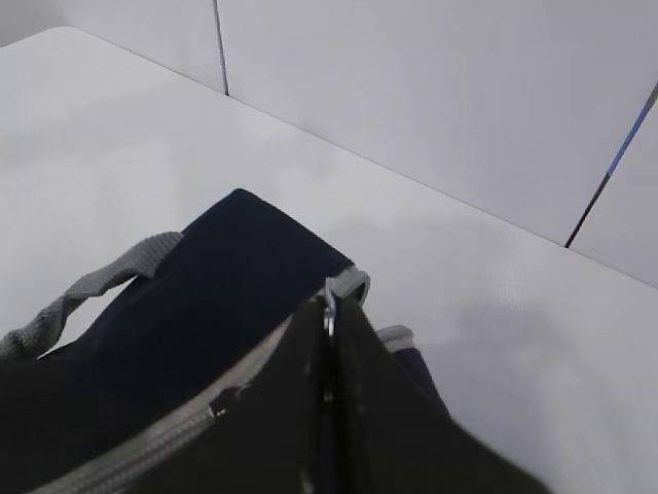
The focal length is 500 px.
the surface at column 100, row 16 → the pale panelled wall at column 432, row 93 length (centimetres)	48.3
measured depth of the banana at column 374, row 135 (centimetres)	not found
